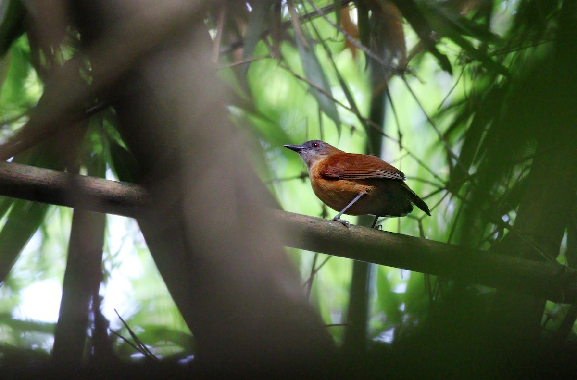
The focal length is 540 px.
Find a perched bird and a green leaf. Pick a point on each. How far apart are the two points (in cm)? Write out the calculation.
Perched bird: pixel (356, 183), depth ~ 51.8 cm
Green leaf: pixel (318, 80), depth ~ 56.1 cm
Gap in the image plane ~ 11.4 cm
Depth gap = 56.1 - 51.8 = 4.3 cm
Straight-line distance = sqrt(gap in the image plane**2 + depth gap**2) = sqrt(11.4**2 + 4.3**2) = 12.2 cm
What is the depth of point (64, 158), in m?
0.409
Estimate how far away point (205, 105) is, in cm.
33.9
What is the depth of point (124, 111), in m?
0.345
